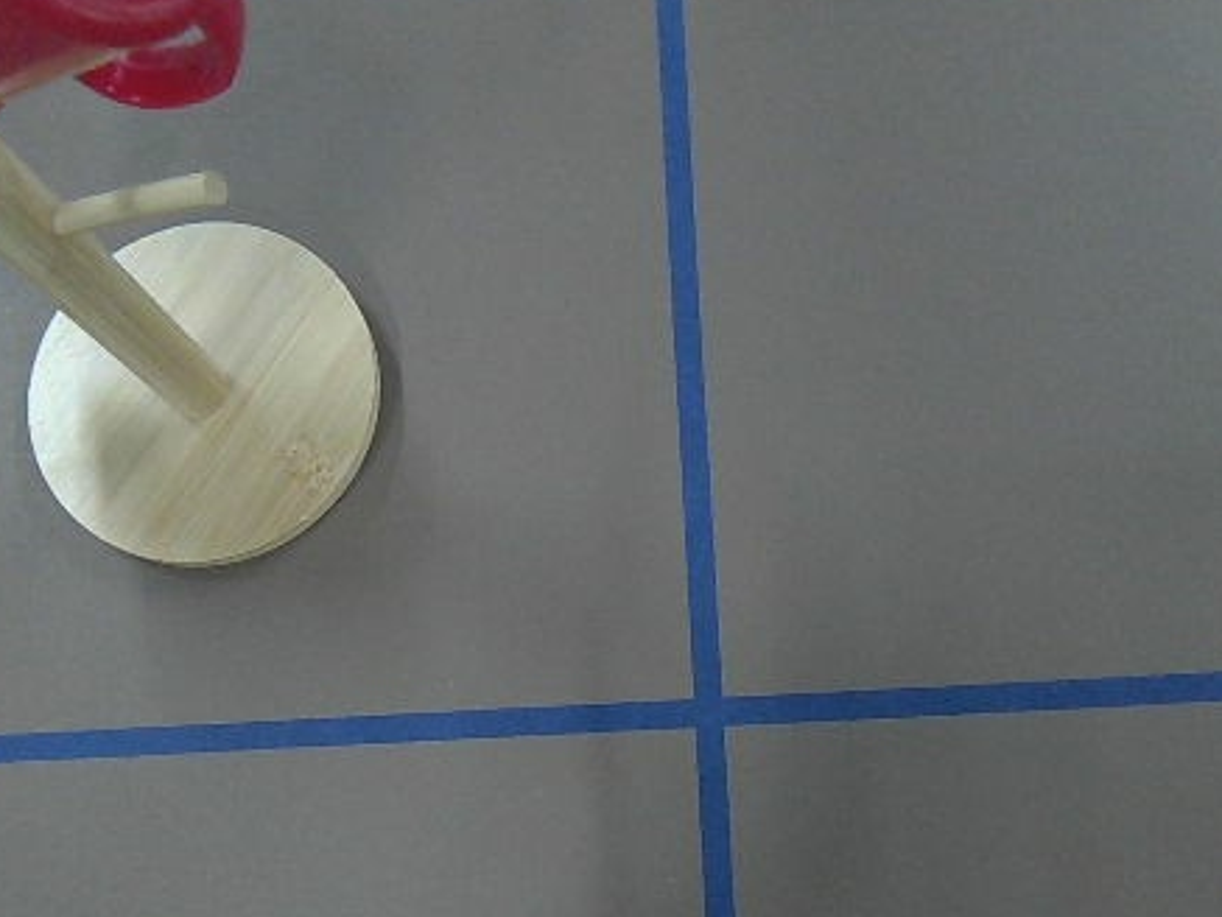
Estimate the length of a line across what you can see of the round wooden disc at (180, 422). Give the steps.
True span ≈ 12.6 cm
Edges: (81, 522), (332, 271)
Span in pixels = √((332 - 81)² + (522 - 271)²) = 355 px
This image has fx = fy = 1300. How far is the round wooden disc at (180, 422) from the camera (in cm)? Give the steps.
Depth = focal length · true span / span in pixels = 1300 · 12.6 / 355 = 46.1 cm
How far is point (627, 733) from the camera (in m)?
0.447
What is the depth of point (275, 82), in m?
0.493
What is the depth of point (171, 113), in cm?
49.5
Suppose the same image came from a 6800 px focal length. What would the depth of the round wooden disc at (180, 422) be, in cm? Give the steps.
Depth = focal length · true span / span in pixels = 6800 · 12.6 / 355 = 241.4 cm
